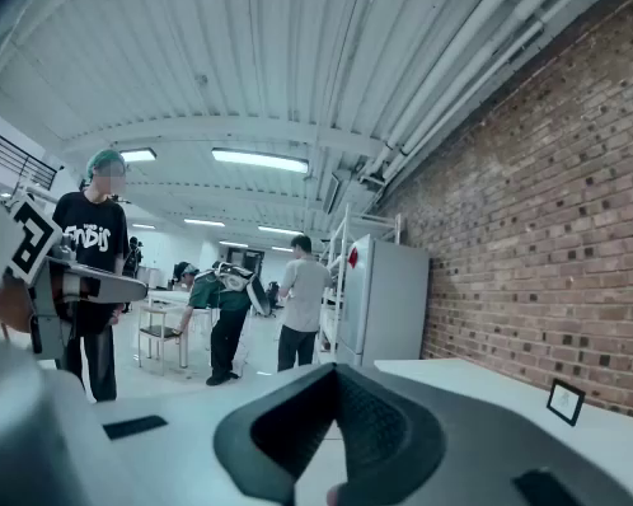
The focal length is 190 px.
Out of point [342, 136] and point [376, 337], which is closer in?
Should be point [376, 337].

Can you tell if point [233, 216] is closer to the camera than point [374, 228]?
nope

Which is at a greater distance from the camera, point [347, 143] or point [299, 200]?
It would be point [299, 200].

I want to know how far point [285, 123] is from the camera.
About 2.06 m.

